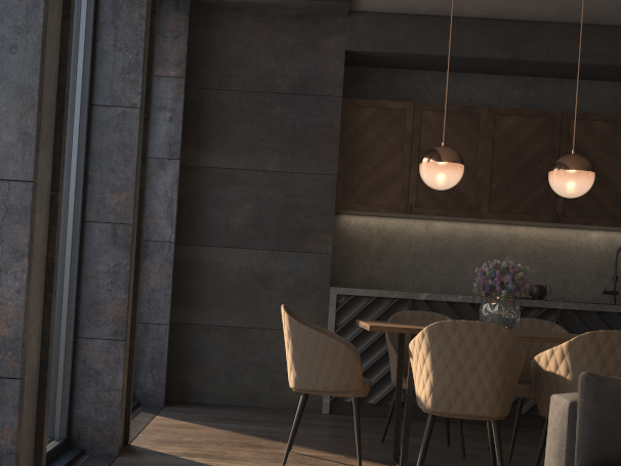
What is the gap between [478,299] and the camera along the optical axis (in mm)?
6811

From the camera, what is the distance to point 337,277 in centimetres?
738

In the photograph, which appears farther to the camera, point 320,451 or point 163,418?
point 163,418

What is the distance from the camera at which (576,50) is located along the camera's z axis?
7060 mm

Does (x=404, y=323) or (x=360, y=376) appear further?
(x=404, y=323)

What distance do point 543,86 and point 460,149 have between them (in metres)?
0.98

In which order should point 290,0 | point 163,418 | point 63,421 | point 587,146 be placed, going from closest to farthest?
1. point 63,421
2. point 163,418
3. point 290,0
4. point 587,146

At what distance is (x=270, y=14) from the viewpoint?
6.99 m

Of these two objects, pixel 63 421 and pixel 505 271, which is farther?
pixel 505 271

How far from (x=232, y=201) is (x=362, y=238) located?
1.17m

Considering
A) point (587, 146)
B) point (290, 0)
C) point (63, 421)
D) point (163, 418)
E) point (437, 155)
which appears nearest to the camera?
point (63, 421)

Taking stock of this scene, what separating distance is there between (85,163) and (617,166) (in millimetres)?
4346

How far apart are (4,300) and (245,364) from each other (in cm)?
423

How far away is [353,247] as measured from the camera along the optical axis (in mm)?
7397

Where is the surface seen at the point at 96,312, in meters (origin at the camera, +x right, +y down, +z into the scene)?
(-1.10, 0.41, 4.59)

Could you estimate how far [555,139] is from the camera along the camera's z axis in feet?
23.5

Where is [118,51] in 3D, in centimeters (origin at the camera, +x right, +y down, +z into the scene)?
(-99, -93, 467)

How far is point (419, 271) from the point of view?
741 centimetres

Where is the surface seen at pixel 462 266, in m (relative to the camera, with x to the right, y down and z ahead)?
(1.23, 0.28, 7.42)

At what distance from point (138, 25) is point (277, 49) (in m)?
2.40

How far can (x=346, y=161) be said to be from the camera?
709 centimetres

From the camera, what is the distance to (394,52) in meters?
7.01

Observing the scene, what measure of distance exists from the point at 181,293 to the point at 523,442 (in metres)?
2.69
